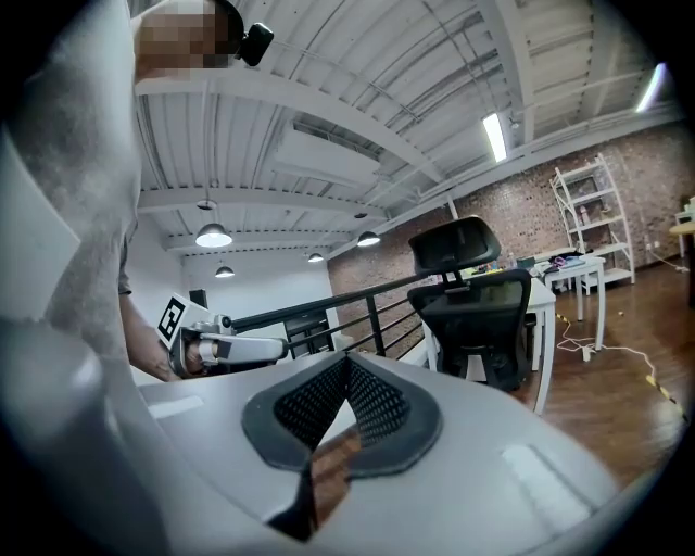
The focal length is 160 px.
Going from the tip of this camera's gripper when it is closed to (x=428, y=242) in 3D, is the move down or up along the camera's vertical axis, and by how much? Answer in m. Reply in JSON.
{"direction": "up", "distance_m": 0.166}

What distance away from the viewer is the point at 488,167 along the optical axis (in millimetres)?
2313

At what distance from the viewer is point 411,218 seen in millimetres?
4147

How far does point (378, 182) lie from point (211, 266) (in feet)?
18.512

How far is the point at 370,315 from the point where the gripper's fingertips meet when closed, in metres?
1.352

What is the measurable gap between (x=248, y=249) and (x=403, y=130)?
226.77 inches

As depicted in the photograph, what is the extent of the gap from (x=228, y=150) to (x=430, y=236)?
2551mm

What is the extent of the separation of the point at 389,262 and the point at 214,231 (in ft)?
14.418

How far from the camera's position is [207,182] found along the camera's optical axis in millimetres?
1891

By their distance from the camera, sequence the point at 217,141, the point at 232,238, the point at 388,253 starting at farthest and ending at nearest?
1. the point at 388,253
2. the point at 232,238
3. the point at 217,141

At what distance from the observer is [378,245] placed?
204.84 inches

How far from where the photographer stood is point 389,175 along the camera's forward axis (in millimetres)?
3001

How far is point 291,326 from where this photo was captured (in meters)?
6.186

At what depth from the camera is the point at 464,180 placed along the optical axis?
9.370 ft

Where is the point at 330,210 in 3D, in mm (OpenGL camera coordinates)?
(-396, 1348, -3418)

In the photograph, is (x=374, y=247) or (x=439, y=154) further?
(x=374, y=247)

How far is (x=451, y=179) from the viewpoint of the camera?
2.702 meters

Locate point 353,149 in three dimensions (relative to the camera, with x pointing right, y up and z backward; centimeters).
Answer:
(6.0, 163.0, -187.6)

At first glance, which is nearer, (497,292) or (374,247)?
(497,292)

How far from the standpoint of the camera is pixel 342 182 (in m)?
2.514

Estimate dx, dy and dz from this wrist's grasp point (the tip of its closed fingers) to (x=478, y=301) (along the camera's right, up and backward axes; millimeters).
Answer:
(488, -56, -406)

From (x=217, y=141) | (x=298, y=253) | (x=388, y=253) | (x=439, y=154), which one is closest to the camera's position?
(x=217, y=141)

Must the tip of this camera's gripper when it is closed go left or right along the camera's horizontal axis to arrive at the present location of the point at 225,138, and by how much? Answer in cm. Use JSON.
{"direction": "left", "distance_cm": 148.2}

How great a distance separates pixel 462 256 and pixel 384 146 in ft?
6.910

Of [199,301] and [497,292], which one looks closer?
[497,292]

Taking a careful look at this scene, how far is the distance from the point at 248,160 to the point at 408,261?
13.819 feet

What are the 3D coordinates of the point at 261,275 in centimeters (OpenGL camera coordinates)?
(-319.3, -11.4, -554.8)
